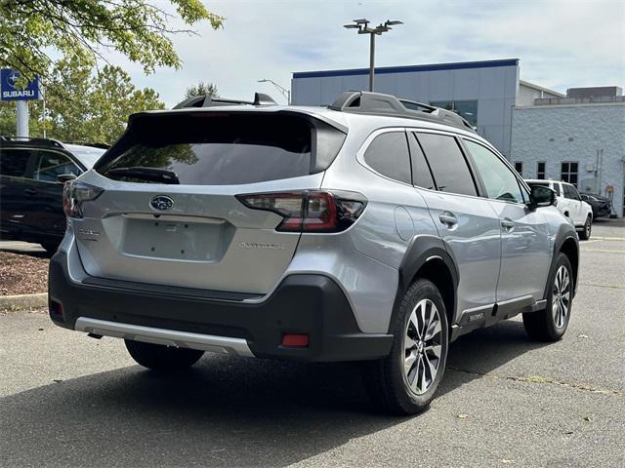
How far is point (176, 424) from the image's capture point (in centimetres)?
441

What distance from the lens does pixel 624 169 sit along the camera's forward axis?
39.7 m

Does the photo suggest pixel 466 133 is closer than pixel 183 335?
No

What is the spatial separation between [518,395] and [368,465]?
5.82ft

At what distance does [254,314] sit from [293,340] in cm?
24

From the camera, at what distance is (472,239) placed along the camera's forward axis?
17.4 feet

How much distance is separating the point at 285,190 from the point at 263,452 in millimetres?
1364

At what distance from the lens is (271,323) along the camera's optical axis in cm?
394

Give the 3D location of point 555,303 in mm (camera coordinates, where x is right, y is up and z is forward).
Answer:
(2203, -634, 7012)

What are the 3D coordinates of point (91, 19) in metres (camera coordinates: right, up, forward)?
(-2.93, 2.86, 10.24)

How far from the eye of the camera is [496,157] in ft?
21.0

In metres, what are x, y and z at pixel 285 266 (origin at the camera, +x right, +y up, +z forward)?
(-0.14, -0.17, 3.99)

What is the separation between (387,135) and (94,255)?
1925 millimetres

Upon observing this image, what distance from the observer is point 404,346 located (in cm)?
449

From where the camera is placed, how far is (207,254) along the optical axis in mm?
4164

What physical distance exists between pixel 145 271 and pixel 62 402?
1.16 metres

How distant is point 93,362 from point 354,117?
2.84 meters

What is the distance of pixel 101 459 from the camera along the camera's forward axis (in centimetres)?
383

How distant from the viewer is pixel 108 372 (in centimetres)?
555

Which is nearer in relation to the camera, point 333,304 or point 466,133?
point 333,304

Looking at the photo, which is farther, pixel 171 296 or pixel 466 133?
pixel 466 133
